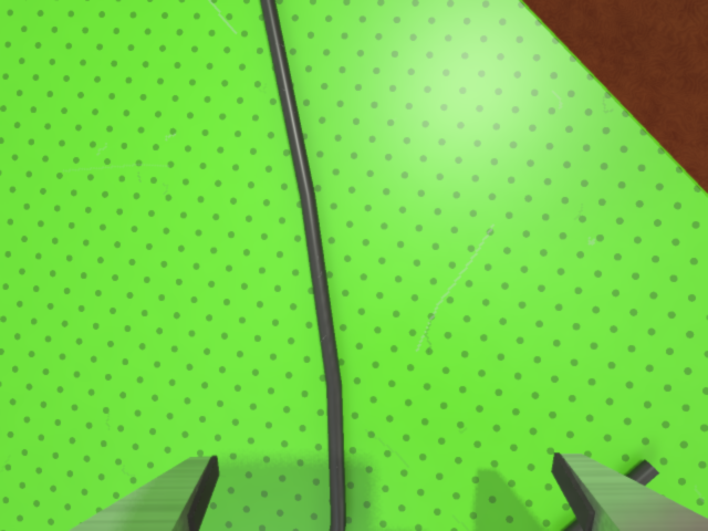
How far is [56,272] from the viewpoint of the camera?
166mm

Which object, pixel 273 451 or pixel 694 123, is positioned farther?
pixel 694 123

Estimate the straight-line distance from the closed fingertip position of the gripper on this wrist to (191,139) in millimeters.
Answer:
125

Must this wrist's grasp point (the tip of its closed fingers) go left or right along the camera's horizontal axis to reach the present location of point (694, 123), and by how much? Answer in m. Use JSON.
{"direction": "right", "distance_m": 0.456}

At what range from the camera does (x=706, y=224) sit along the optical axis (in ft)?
0.488

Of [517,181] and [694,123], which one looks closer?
[517,181]

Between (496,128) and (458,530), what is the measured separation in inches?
5.31

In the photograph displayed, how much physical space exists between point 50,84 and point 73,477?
14.2 cm

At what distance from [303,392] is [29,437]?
10.2 cm

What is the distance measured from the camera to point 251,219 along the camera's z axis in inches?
6.33

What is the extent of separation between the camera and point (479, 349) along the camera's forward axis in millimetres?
154

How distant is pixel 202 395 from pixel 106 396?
0.035m

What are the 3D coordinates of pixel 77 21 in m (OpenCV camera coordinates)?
(-0.100, -0.089, 0.167)

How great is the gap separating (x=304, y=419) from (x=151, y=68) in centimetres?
13.6

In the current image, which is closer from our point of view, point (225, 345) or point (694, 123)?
point (225, 345)

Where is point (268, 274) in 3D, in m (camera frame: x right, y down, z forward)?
(-0.030, 0.003, 0.160)

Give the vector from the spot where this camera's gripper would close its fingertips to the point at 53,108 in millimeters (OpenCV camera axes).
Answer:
(-116, -102, 61)

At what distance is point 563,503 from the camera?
0.151 metres

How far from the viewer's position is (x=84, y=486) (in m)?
0.164

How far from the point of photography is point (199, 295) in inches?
6.38

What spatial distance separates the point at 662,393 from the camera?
149 millimetres

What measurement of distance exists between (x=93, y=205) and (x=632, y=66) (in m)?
0.727

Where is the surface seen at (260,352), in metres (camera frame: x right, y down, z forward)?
(-0.032, 0.030, 0.160)

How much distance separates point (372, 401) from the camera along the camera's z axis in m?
0.157

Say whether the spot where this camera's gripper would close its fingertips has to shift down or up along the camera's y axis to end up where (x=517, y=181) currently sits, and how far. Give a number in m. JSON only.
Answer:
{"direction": "up", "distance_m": 0.073}
